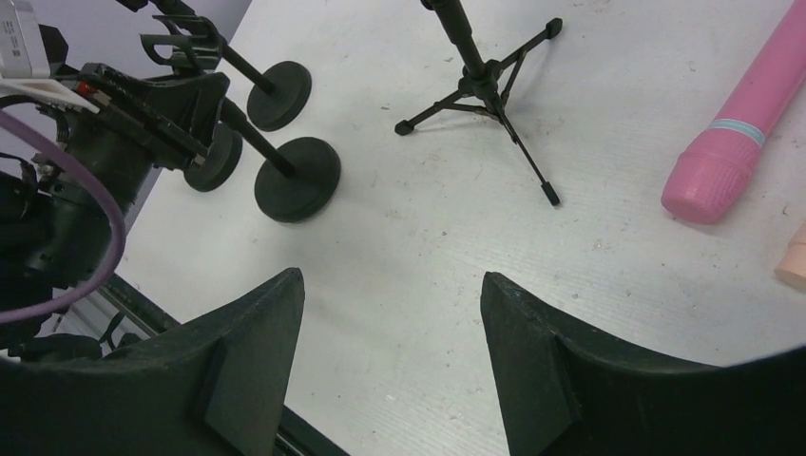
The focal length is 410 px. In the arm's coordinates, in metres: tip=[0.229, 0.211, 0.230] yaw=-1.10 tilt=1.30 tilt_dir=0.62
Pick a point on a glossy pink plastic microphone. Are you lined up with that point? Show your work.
Glossy pink plastic microphone: pixel (715, 166)
Going straight down, the gripper lands at: (526, 342)
Gap right in the picture: about 0.149 m
Gap up in the picture: about 0.104 m
Picture right, in the arm's axes = (cos(yaw), sin(yaw)) = (cos(-1.10), sin(-1.10)) = (0.454, -0.891)
Picture up, in the arm's axes = (-sin(yaw), cos(yaw)) = (0.891, 0.454)
Move = gap right * picture right + gap up * picture up = 0.149 * (0.454, -0.891) + 0.104 * (0.891, 0.454) = (0.160, -0.086) m
Goal = tip + move = (0.229, 0.211) + (0.160, -0.086) = (0.389, 0.125) m
Length of the move = sqrt(0.160^2 + (-0.086)^2) = 0.182 m
Lined up (within 0.02 m)? 0.182 >= 0.02, so no
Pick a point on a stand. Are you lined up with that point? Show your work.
Stand: pixel (482, 73)
Going straight down, the gripper lands at: (526, 342)
Gap right in the picture: about 0.004 m
Gap up in the picture: about 0.218 m
Picture right, in the arm's axes = (cos(yaw), sin(yaw)) = (cos(-1.10), sin(-1.10)) = (0.454, -0.891)
Picture up, in the arm's axes = (-sin(yaw), cos(yaw)) = (0.891, 0.454)
Move = gap right * picture right + gap up * picture up = 0.004 * (0.454, -0.891) + 0.218 * (0.891, 0.454) = (0.196, 0.095) m
Goal = tip + move = (0.229, 0.211) + (0.196, 0.095) = (0.425, 0.306) m
Length of the move = sqrt(0.196^2 + 0.095^2) = 0.218 m
Lined up (within 0.02 m)? 0.218 >= 0.02, so no
